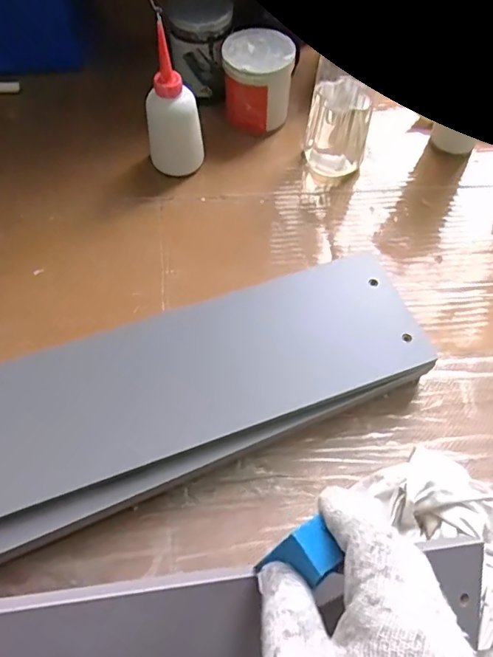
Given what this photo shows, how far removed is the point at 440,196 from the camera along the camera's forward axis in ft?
2.019

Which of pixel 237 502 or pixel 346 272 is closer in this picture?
pixel 237 502

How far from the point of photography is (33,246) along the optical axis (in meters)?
0.578

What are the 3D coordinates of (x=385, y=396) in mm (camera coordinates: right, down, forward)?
(130, 64, 485)

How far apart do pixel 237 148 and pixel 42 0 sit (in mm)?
666

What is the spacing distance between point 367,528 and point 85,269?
0.455 meters

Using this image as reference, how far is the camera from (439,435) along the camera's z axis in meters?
0.467

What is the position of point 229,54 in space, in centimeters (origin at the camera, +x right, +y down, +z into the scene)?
(-2.0, -31.9, 60.6)

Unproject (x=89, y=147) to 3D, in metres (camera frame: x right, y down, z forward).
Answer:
(-0.227, -0.262, 0.751)

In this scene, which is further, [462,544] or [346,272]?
[346,272]

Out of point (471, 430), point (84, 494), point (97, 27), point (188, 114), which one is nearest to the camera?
point (84, 494)

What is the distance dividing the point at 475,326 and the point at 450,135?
10.96 inches

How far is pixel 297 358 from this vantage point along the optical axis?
517mm

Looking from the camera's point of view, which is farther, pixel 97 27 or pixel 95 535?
pixel 97 27

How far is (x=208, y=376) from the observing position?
1.701ft

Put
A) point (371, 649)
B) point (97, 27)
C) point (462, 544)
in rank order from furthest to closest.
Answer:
point (97, 27) > point (462, 544) > point (371, 649)

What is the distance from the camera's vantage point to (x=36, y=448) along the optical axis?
18.34 inches

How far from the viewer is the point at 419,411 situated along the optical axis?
47.9cm

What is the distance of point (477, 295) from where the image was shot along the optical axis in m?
0.553

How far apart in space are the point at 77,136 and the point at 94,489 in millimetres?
536

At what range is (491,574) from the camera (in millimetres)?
387

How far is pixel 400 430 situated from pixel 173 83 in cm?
42.0

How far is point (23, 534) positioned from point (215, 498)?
5.86 inches
